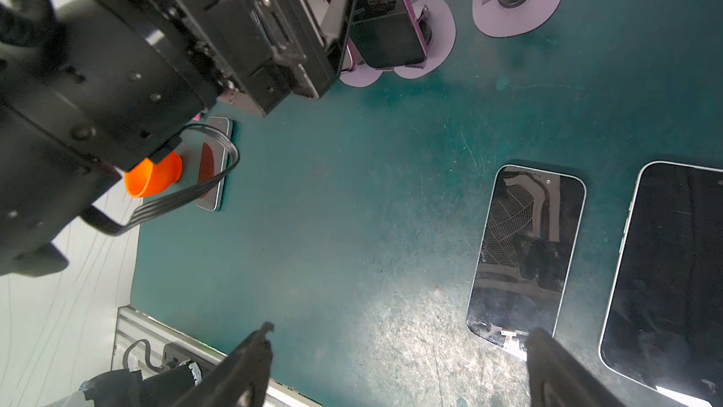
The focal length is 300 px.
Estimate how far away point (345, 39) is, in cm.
14.4
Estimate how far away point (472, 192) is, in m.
0.289
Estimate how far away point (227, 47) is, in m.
0.118
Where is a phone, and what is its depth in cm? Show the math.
Pixel: (704, 215)
Edges: (659, 392), (715, 169)
Apparent size = √((715 − 659)² + (392 − 169)²) = 230 px
Real size ≈ 14.8 cm
Distance = focal length × real size / apparent size = 300 × 14.8 / 230 = 19.3 cm
